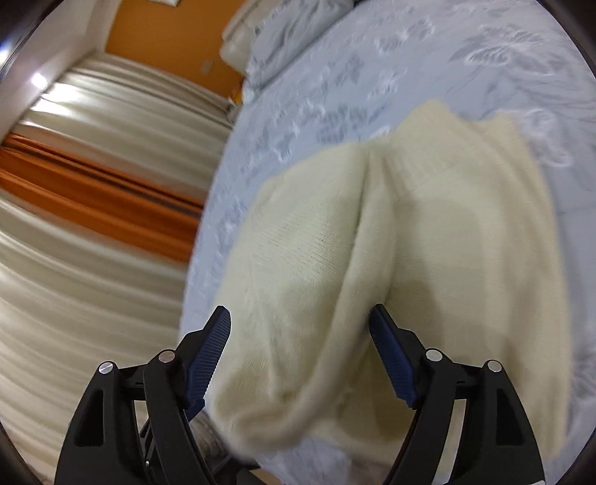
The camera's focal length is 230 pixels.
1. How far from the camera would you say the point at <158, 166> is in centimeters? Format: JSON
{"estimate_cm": 135}
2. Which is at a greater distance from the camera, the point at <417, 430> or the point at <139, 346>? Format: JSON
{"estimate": "point at <139, 346>"}
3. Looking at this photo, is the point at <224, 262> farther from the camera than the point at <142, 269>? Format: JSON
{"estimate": false}
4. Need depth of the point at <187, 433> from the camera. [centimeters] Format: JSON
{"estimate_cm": 4}
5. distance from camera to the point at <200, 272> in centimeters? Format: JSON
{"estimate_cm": 61}
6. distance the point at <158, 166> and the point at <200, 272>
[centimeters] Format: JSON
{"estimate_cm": 123}
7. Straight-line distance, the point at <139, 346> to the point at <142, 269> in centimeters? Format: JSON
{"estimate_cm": 46}
